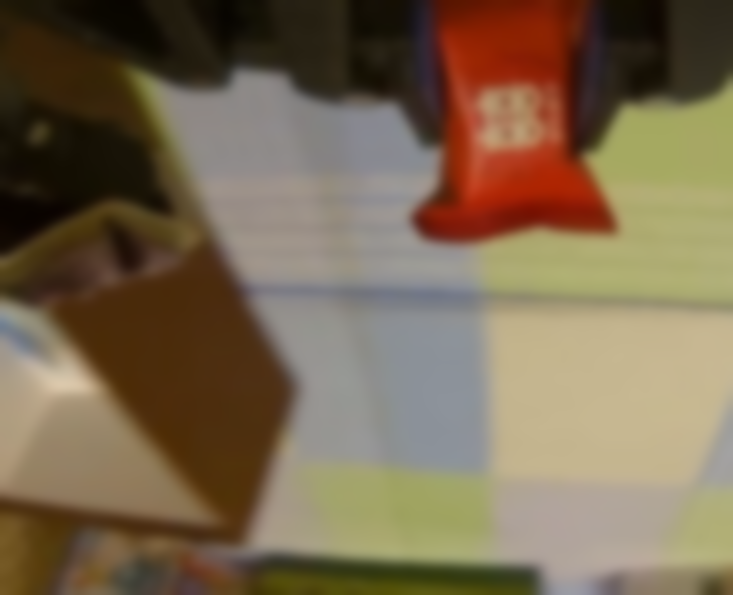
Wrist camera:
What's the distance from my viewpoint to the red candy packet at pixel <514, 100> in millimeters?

132

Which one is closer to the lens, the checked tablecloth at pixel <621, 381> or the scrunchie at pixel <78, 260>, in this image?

scrunchie

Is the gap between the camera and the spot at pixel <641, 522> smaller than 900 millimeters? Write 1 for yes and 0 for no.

1

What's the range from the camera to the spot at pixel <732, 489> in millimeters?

441

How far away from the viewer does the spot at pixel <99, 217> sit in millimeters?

166

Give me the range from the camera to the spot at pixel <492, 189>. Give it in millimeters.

145

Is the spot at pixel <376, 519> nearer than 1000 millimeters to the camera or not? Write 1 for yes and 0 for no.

1

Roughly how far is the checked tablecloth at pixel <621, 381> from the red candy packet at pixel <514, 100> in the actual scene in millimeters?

300

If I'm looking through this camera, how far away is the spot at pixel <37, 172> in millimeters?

163

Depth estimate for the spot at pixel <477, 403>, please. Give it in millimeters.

440

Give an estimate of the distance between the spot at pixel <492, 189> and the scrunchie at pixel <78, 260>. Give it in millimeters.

99

